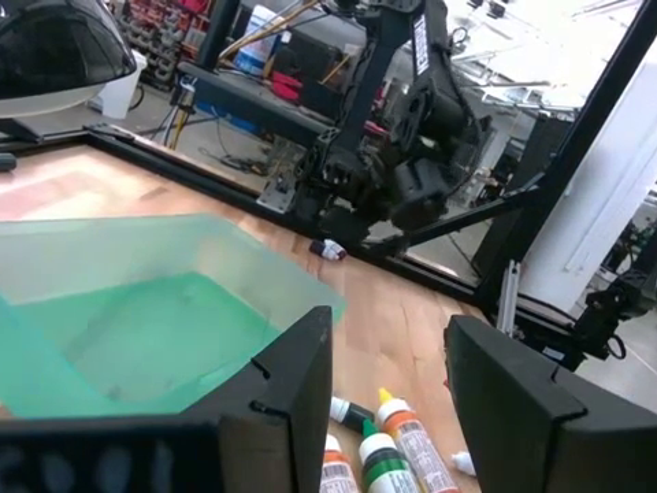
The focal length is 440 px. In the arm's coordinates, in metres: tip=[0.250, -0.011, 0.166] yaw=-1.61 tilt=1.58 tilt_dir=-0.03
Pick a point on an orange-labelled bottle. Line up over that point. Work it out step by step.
Orange-labelled bottle: at (400, 423)
Going straight down, the gripper lands: below the picture
Gap right in the picture ≈ 0.096 m
Gap up in the picture ≈ 0.175 m
Picture right, in the arm's axes = (cos(yaw), sin(yaw)) = (cos(-1.61), sin(-1.61)) = (-0.039, -0.999)
Picture up, in the arm's axes = (-sin(yaw), cos(yaw)) = (0.999, -0.039)
Move = gap right × picture right + gap up × picture up = 0.096 × (-0.039, -0.999) + 0.175 × (0.999, -0.039) = (0.171, -0.103) m
New position = tip + move = (0.250, -0.011) + (0.171, -0.103) = (0.421, -0.114) m
Distance to move = √(0.171² + (-0.103)²) = 0.200 m
Already lined up (within 0.02 m)? 0.200 ≥ 0.02, so no
